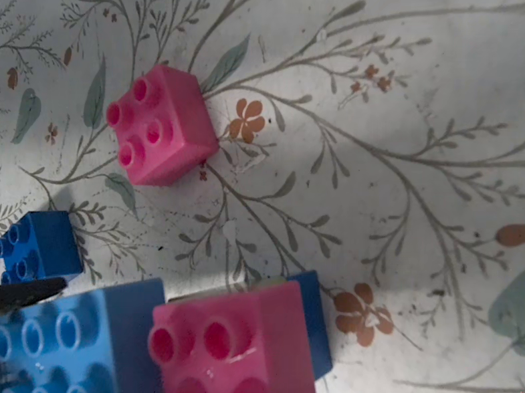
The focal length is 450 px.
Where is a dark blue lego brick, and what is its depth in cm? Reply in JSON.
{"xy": [34, 248], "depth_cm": 20.8}
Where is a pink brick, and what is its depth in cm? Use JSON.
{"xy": [159, 120], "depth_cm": 15.6}
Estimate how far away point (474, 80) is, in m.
0.124
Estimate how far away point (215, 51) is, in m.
0.173
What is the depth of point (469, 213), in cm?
12.5
